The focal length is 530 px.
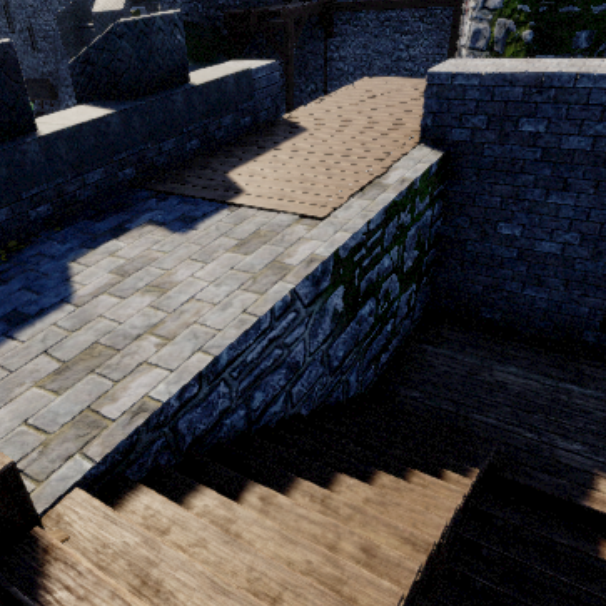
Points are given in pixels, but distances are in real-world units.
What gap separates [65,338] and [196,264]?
5.26ft

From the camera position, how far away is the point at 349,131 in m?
9.46

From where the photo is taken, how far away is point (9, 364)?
155 inches

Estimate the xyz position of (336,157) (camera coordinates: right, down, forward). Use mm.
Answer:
(425, -2115, 8200)

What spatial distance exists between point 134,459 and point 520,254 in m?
7.13

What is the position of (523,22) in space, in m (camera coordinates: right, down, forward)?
(4.39, -5.72, 12.20)

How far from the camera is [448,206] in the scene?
8944 millimetres

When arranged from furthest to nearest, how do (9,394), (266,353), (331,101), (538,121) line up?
(331,101)
(538,121)
(266,353)
(9,394)

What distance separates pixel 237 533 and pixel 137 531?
2.27 feet

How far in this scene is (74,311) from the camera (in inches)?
183

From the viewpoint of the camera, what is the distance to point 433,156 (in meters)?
8.15

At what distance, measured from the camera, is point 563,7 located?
11.5 metres

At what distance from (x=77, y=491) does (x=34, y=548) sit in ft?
1.79

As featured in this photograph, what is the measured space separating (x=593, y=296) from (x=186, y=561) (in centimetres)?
779

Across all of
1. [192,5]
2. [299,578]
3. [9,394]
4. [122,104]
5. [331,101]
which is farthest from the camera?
[192,5]

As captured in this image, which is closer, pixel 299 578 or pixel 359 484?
pixel 299 578

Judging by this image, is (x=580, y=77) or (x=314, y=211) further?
(x=580, y=77)

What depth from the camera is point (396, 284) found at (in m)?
7.80

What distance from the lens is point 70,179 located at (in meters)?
6.53

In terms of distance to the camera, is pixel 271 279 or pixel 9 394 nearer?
pixel 9 394

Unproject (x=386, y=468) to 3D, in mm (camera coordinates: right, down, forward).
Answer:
(711, 1488, 4831)

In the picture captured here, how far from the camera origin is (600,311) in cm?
864

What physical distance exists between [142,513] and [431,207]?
6.59 meters
